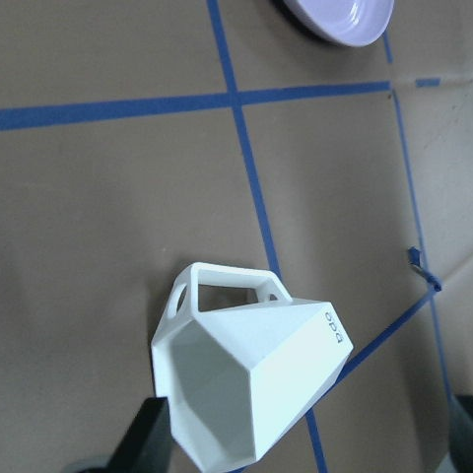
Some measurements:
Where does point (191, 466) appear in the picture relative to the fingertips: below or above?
Point (191, 466) appears below the fingertips in the picture.
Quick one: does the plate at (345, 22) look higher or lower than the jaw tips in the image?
The plate at (345, 22) is higher in the image.
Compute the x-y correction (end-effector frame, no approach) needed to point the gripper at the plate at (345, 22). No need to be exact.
The move is 5 centimetres right and 23 centimetres up.
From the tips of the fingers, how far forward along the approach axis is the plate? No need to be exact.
Roughly 28 centimetres.
